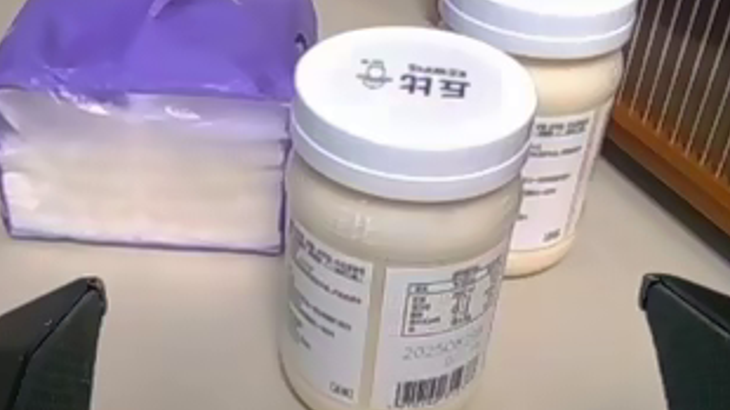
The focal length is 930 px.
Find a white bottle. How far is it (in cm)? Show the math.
Location: (410, 116)
Endpoints: (288, 211), (504, 251)
Apparent span = √((504 - 288)² + (251 - 211)²) = 220 px
Physical span ≈ 5.1 cm
Distance = focal length · physical span / apparent span = 930 · 5.1 / 220 = 21.6 cm
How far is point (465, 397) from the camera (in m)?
0.243
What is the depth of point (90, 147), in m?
0.277
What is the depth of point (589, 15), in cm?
24.3
